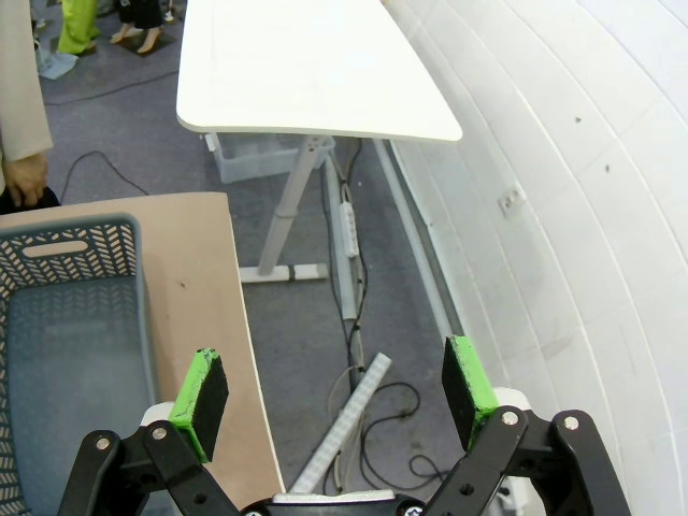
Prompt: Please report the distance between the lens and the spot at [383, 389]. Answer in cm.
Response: Looks like 142.3 cm.

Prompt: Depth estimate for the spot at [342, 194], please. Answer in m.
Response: Roughly 1.759 m from the viewpoint.

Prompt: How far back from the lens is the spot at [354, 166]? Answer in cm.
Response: Roughly 188.3 cm.

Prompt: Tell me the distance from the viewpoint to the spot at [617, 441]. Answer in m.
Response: Its depth is about 0.895 m.

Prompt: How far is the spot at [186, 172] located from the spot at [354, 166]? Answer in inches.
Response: My estimate is 31.6 in.

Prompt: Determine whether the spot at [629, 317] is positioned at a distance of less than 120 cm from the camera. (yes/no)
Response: Yes

